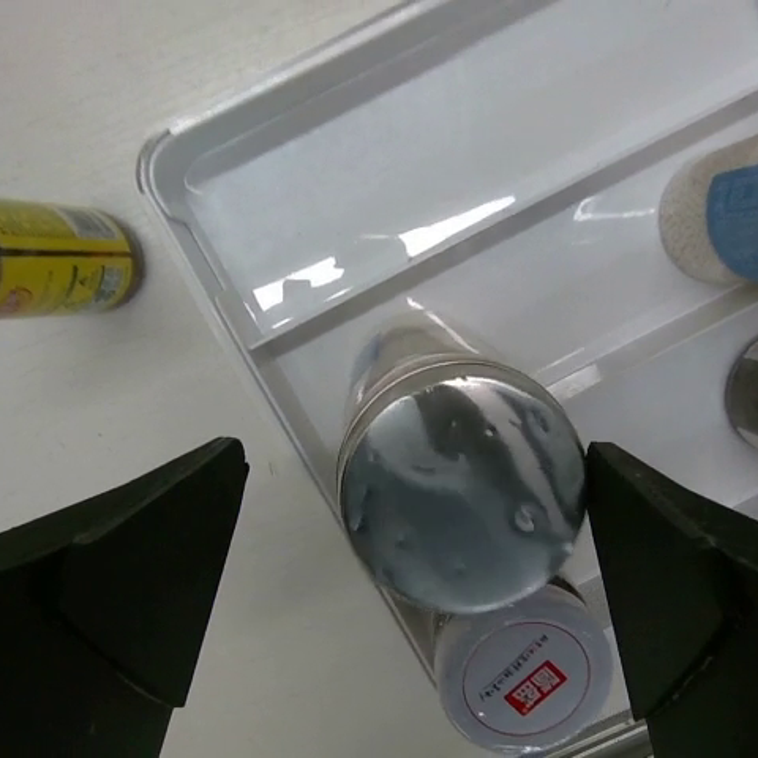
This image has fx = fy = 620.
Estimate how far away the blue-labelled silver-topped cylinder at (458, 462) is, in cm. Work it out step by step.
True span ≈ 5.6 cm
Opposite edges: (379, 583), (518, 373)
Apparent span = √((518 - 379)² + (583 - 373)²) = 252 px
Depth = focal length × true span / apparent span = 620 × 5.6 / 252 = 13.8 cm
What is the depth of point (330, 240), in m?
0.270
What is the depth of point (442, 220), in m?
0.272
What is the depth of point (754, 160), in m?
0.215
